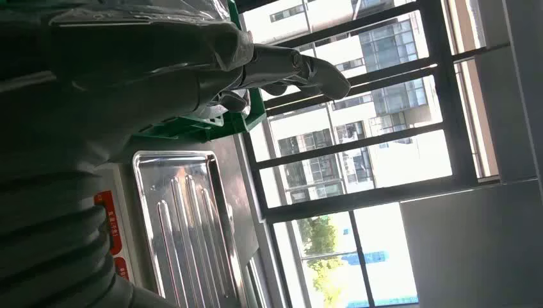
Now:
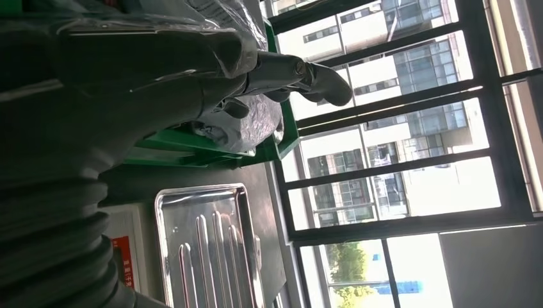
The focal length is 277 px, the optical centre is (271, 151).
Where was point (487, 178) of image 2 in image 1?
[442, 150]
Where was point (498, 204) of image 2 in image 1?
[450, 173]
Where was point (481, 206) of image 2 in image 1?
[436, 175]
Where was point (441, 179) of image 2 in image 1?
[402, 152]
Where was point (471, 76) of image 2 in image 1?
[427, 55]
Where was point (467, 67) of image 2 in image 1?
[424, 46]
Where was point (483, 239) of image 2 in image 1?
[438, 205]
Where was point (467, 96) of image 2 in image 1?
[423, 74]
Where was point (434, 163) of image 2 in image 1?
[396, 137]
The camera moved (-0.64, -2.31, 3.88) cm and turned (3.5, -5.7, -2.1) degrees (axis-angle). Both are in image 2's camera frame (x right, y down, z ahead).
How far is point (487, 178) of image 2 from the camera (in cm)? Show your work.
Same point in image 1: (442, 150)
Lens distortion: small
Without the rotation = (442, 150) rotated by (-3.5, 5.7, 2.1) degrees = (483, 175)
Shift in x = 483 - 487 = -4 px, too small to triangulate
Depth by eye ~ 187.2 cm
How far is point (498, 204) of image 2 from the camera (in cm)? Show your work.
Same point in image 1: (450, 173)
Lens distortion: small
Without the rotation = (450, 173) rotated by (-3.5, 5.7, 2.1) degrees = (492, 200)
Shift in x = 492 - 498 = -6 px, too small to triangulate
Depth by eye ~ 186.0 cm
